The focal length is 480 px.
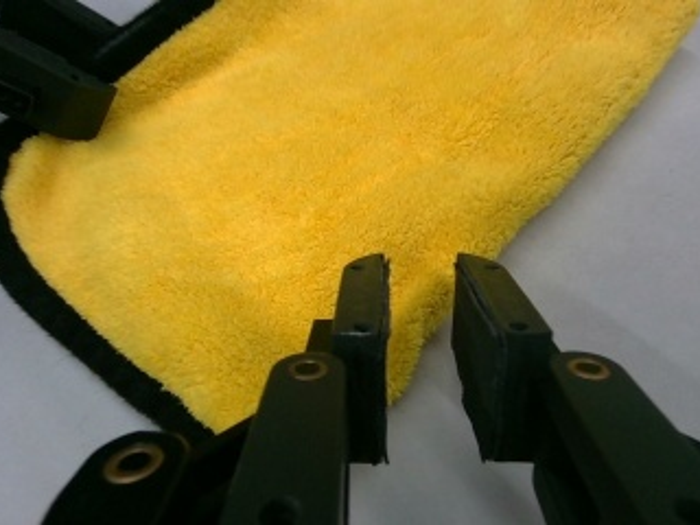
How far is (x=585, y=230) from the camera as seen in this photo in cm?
13.1

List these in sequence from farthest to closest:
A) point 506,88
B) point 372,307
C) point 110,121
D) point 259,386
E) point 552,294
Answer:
point 110,121, point 506,88, point 552,294, point 259,386, point 372,307

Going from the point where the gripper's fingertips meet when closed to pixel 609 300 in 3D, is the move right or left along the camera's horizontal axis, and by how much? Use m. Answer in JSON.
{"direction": "right", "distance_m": 0.052}

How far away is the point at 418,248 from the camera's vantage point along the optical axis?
0.350ft

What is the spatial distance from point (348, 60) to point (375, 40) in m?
0.012

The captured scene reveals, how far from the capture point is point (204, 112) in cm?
17.2

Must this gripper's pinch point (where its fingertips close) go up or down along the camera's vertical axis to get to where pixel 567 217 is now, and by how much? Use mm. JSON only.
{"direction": "up", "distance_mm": 20}

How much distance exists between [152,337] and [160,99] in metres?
0.104

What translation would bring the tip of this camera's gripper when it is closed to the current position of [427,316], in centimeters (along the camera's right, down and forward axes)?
(0.1, 0.5, -1.0)

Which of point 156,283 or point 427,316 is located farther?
point 156,283

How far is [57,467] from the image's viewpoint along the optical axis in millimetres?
128

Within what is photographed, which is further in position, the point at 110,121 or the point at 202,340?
the point at 110,121

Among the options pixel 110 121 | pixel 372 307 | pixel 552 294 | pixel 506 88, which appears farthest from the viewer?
pixel 110 121

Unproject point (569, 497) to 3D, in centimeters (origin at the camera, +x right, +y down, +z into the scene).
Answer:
(2.8, 3.0, 5.9)

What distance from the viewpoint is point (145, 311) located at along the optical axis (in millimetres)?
125

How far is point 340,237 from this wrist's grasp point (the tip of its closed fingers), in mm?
23

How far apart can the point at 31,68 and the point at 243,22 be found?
7.3 cm

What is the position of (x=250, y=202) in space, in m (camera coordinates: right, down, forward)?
(-0.030, -0.019, 0.148)

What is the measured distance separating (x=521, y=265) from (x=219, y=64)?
0.133m

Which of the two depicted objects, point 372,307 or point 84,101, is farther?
point 84,101

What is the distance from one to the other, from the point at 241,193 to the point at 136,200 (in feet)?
0.119

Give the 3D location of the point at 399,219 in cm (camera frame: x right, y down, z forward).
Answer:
(1.2, -1.0, 11.3)

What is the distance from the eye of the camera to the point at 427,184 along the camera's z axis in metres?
0.123

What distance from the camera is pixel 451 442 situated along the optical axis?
11.2 cm

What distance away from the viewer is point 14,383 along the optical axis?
0.145 meters

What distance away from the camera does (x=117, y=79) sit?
0.606 feet

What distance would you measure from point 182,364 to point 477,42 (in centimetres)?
13.6
